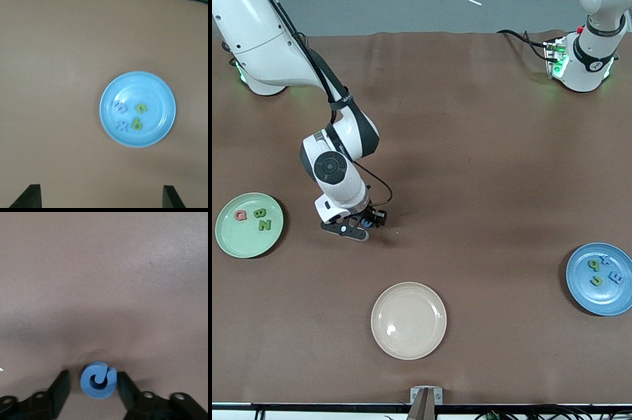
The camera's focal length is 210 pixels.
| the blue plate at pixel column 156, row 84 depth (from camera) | 55 centimetres |
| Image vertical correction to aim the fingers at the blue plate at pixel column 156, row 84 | up |
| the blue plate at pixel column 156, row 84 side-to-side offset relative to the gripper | right 12 centimetres |
